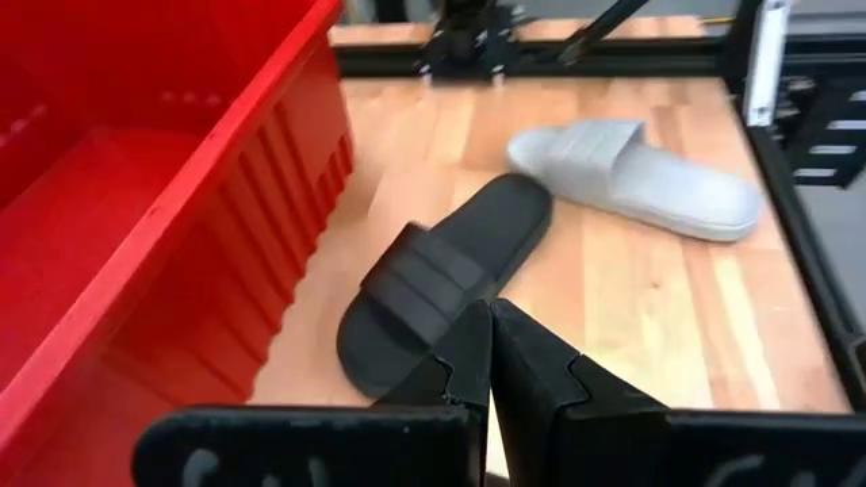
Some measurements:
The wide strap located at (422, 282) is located 252 millimetres from the end effector's fingertips.
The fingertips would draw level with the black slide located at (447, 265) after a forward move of 239 millimetres.
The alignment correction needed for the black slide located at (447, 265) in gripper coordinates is 3 millimetres to the left and 83 millimetres down.
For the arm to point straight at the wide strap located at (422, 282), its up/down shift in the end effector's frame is 94 millimetres down.
